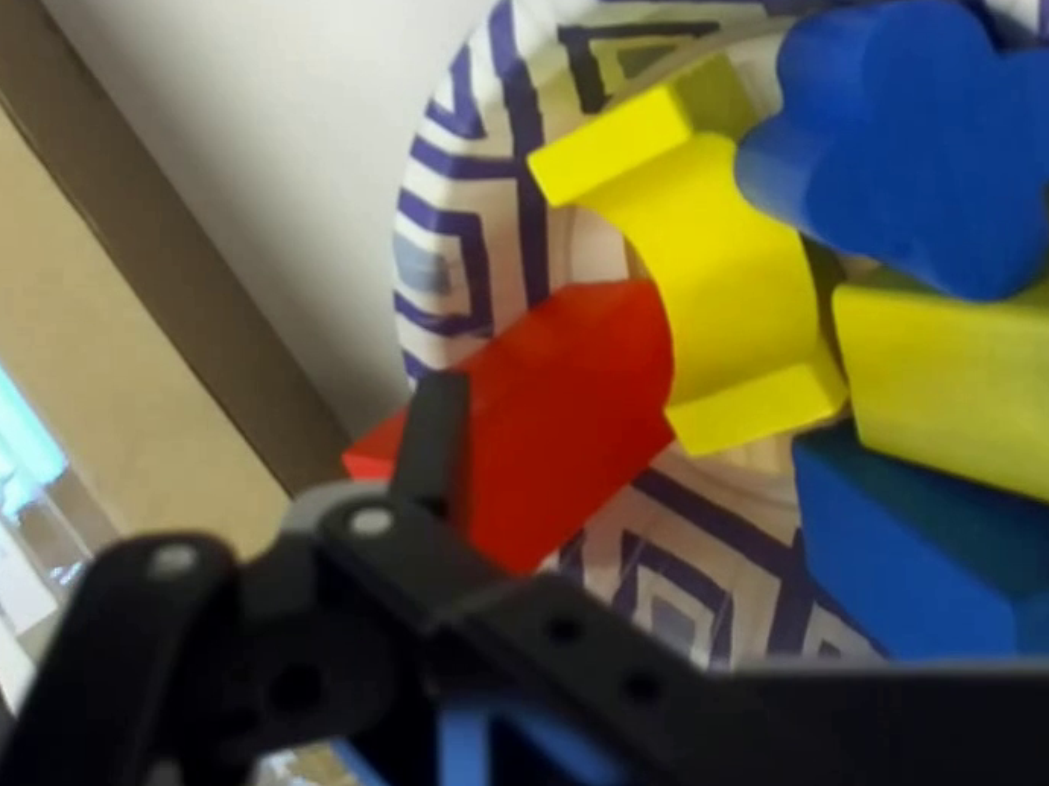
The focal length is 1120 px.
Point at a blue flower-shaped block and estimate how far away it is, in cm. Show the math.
Pixel: (937, 133)
Opposite edges: (777, 74), (1047, 193)
Apparent size = √((1047 - 777)² + (193 - 74)²) = 295 px
Actual size ≈ 4.1 cm
Depth = focal length × actual size / apparent size = 1120 × 4.1 / 295 = 15.6 cm
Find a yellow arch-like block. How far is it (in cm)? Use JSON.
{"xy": [739, 269], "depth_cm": 18.7}
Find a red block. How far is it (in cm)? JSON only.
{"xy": [572, 405], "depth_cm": 20.0}
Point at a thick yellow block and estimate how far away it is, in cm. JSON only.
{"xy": [988, 383], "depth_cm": 15.7}
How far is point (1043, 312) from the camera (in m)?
0.15
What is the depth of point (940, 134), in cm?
15.1
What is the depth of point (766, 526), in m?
0.22
